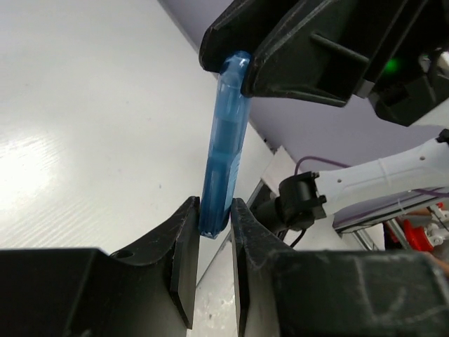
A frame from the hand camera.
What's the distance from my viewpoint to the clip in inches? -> 4.4 inches.
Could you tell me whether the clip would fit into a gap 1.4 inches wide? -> Yes.
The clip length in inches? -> 3.2 inches.
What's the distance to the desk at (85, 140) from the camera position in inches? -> 14.4 inches.
